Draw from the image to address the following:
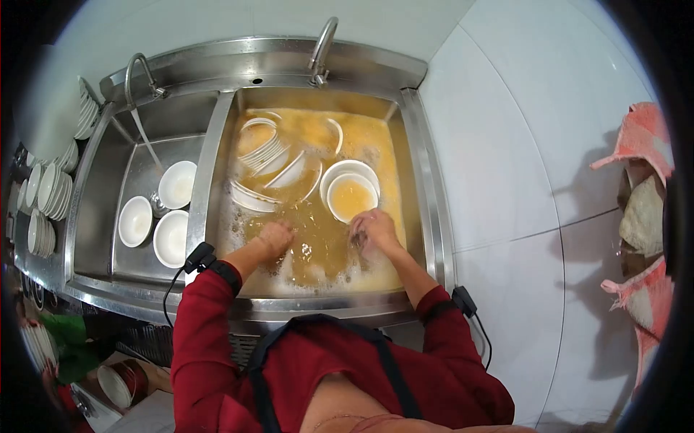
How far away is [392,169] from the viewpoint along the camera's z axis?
670mm

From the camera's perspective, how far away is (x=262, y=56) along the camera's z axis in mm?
562

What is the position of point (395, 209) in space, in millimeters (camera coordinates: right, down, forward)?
(156, -46, 634)

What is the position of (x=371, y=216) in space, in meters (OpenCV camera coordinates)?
(0.075, -0.022, 0.542)

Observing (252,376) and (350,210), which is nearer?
(252,376)

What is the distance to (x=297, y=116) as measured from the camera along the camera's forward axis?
0.641m

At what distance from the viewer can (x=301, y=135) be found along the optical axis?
24.56 inches

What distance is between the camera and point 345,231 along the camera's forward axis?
0.596m

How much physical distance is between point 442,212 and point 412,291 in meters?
0.231

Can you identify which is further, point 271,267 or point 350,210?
point 350,210

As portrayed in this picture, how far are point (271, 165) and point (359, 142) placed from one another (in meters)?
0.284

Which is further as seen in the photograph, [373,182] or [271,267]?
[373,182]

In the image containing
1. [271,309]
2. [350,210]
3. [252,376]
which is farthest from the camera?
[350,210]

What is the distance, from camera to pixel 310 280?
551 mm

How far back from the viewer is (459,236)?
51.9 centimetres

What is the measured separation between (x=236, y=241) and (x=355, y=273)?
323 millimetres

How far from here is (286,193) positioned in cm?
58.6

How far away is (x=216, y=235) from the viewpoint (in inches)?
18.98

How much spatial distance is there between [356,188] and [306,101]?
344mm

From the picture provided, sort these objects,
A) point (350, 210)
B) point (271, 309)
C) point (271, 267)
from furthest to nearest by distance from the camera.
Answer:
point (350, 210) > point (271, 267) > point (271, 309)

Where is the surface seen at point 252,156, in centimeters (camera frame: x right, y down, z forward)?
(-25.6, -19.9, 57.9)

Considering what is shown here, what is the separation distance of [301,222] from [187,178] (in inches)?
18.07

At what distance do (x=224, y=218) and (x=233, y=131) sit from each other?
0.271 metres
